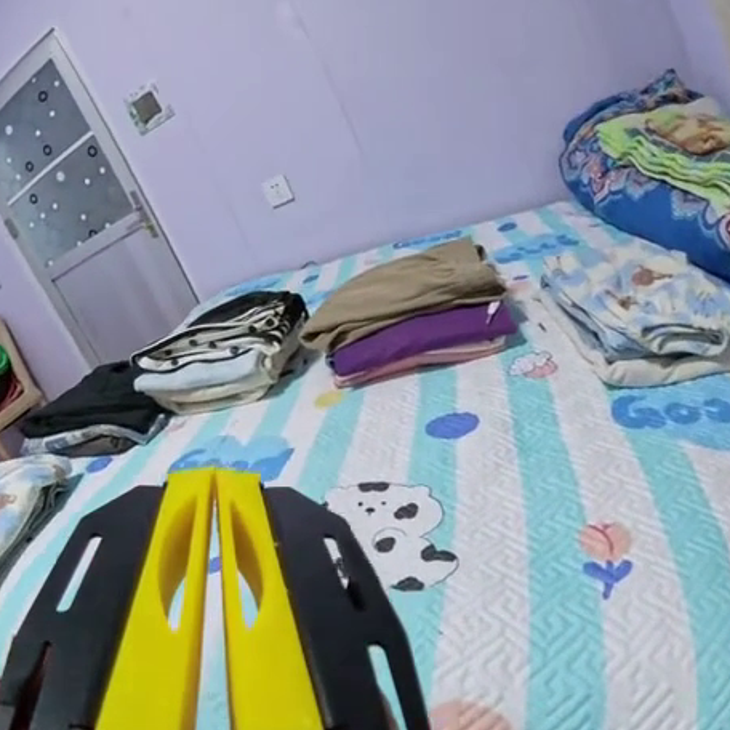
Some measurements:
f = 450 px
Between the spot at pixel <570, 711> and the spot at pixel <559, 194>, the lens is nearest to the spot at pixel <570, 711>.
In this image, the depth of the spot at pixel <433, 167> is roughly 159.9 centimetres.
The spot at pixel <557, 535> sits 41.3 centimetres from the camera.
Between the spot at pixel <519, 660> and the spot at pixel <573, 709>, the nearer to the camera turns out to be the spot at pixel <573, 709>.
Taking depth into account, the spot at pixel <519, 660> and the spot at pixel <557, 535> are 14.1 centimetres apart.
